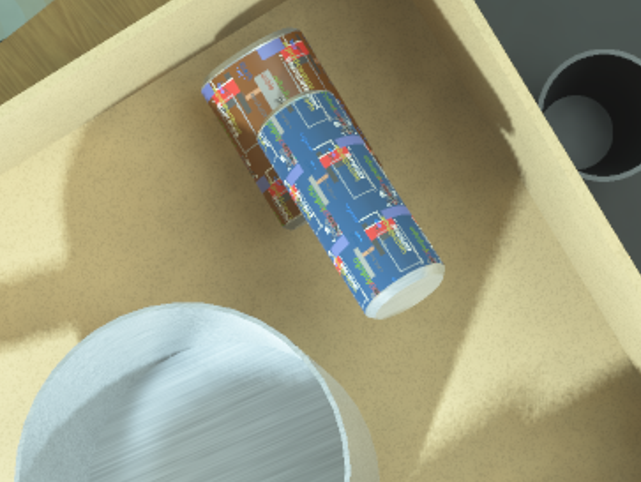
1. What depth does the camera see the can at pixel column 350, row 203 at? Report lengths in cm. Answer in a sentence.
From the viewpoint of this photo, the can at pixel column 350, row 203 is 91.7cm away.
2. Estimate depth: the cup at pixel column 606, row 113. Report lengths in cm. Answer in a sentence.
The range from the camera to the cup at pixel column 606, row 113 is 106.2cm.
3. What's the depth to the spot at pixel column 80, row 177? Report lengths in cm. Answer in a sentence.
The range from the camera to the spot at pixel column 80, row 177 is 106.4cm.
